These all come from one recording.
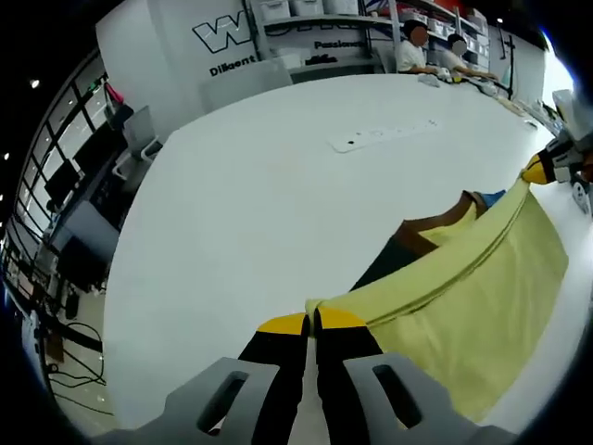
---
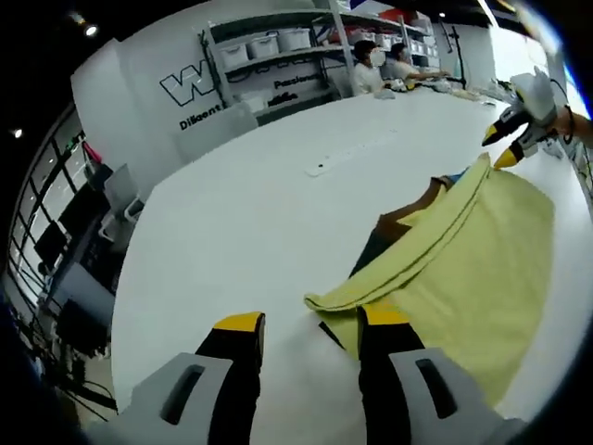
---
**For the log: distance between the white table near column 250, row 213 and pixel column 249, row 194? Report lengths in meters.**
0.061 m.

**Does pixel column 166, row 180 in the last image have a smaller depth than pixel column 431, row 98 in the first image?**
No.

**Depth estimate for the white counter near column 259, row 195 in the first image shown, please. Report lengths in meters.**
0.253 m.

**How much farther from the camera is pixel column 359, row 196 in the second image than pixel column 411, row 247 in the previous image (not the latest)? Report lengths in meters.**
0.090 m.

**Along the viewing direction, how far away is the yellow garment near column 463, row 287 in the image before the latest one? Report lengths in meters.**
0.117 m.

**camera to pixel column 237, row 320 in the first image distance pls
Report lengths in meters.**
0.155 m.

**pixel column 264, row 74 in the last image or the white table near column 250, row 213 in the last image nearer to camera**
The white table near column 250, row 213 in the last image.

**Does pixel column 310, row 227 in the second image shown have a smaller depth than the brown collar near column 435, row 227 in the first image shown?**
No.

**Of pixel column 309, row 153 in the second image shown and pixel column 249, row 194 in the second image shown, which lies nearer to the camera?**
Pixel column 249, row 194 in the second image shown.

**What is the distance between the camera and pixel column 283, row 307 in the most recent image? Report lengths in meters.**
0.166 m.

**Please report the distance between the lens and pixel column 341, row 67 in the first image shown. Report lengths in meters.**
1.570 m.

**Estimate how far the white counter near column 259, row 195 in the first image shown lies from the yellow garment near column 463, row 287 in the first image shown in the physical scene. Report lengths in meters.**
0.252 m.

